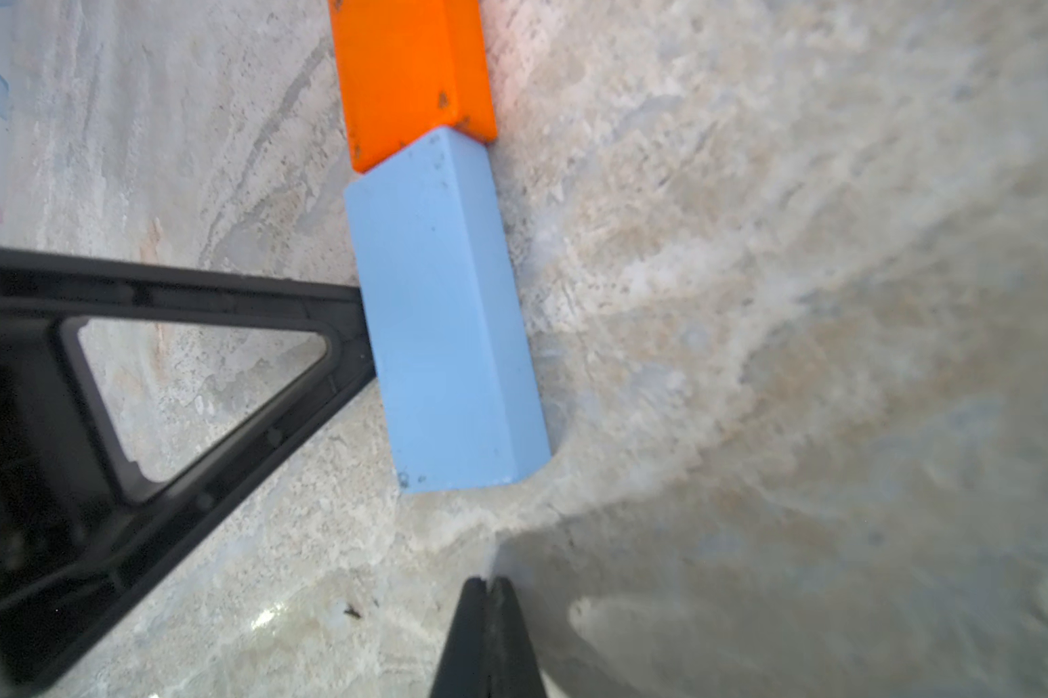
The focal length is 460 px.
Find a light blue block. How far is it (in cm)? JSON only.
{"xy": [456, 374], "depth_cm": 8.3}
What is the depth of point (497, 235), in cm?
8.6
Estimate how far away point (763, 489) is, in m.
0.070
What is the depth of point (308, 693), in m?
0.136
